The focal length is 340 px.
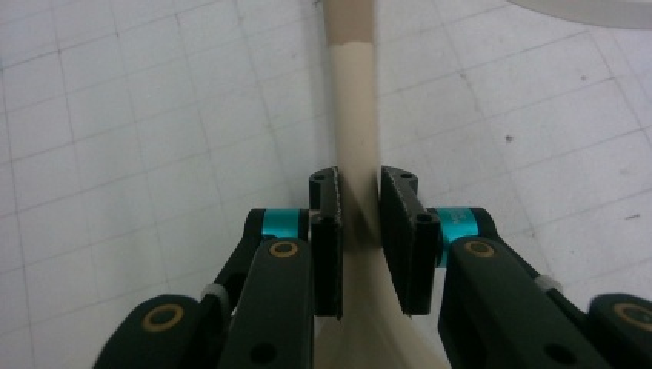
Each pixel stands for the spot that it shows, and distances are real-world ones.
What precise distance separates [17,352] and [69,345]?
17mm

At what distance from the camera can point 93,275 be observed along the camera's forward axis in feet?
0.367

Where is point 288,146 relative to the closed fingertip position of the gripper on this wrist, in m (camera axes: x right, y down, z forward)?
(-0.022, -0.019, 0.004)

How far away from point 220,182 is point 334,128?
4.3 centimetres

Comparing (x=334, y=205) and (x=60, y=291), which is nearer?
(x=334, y=205)

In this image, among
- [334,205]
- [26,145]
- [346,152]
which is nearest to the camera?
[334,205]

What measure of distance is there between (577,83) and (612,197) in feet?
0.133

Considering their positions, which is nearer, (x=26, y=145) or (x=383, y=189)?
(x=383, y=189)

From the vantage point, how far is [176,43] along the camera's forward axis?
5.01 inches

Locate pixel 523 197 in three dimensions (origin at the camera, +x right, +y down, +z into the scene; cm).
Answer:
(6.5, 0.4, 10.9)

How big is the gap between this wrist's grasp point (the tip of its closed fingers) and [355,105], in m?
0.033

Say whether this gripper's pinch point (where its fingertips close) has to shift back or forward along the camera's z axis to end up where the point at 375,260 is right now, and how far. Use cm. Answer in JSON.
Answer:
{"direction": "back", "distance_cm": 2.4}

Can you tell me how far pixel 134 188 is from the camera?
11.7 centimetres

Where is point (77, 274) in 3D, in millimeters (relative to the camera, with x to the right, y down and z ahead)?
(-84, 31, 112)

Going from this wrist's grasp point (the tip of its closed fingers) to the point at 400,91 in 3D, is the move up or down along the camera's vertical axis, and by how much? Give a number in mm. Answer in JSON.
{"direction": "up", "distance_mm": 39}

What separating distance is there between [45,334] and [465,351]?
0.128 m

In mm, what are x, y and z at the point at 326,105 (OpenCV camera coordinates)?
(0, -28, 118)

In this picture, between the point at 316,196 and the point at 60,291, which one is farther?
the point at 60,291

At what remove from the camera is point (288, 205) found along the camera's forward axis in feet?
0.369

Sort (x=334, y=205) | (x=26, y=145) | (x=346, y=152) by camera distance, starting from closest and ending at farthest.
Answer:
(x=334, y=205) → (x=346, y=152) → (x=26, y=145)

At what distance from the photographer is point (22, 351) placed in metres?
0.108

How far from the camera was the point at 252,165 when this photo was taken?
11.6 cm

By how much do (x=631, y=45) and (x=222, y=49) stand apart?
0.147 meters

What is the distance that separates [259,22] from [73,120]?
0.258ft

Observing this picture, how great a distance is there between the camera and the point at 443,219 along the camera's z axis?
0.245 ft

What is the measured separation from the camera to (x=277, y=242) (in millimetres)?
69

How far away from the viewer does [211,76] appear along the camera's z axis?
12.4 cm
